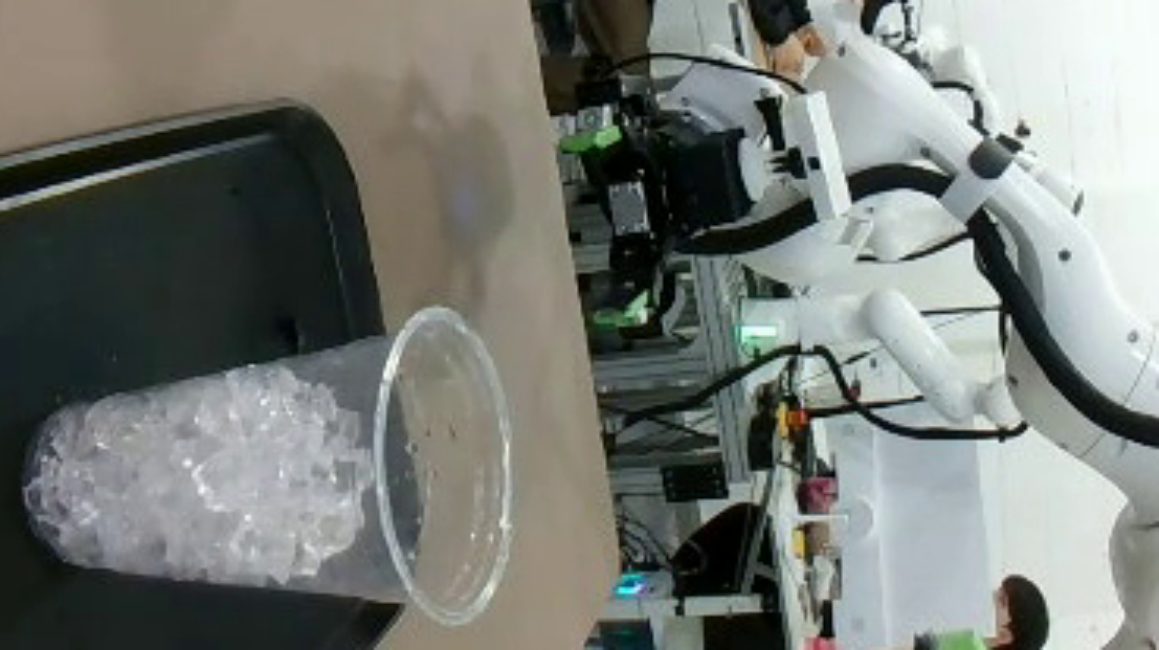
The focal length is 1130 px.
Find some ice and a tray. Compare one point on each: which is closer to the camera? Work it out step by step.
Ice: at (233, 475), depth: about 31.0 cm
Tray: at (17, 287), depth: about 34.8 cm
Compare the depths: 31.0 < 34.8
Closer to the camera: ice
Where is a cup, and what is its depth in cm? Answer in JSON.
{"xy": [343, 469], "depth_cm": 29.5}
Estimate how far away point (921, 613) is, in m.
2.576
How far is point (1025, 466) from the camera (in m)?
3.968
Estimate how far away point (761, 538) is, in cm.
294.4
